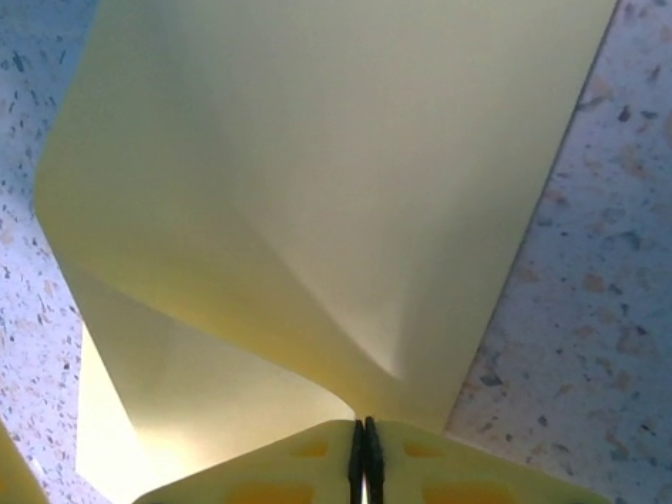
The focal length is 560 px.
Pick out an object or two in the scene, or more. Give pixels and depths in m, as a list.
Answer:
- paper (328, 150): 0.095 m

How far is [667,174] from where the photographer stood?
0.225 ft

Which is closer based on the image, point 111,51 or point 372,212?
point 372,212

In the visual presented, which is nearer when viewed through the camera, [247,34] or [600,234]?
[600,234]

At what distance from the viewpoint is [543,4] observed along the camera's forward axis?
71mm

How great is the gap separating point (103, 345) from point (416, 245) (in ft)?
0.31

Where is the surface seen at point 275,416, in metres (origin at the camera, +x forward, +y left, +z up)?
(0.116, 0.012, -0.034)

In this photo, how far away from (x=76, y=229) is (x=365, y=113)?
0.09 m

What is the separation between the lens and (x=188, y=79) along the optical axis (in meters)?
0.11

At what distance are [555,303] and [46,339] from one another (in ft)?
0.46

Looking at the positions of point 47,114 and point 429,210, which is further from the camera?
point 47,114

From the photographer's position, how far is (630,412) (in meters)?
0.08

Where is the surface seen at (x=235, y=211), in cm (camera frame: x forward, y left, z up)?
(10.9, 1.9, 0.8)

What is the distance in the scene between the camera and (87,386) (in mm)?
153

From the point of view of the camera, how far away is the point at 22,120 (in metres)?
0.14

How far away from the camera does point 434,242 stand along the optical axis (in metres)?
0.09

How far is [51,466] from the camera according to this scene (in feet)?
0.58
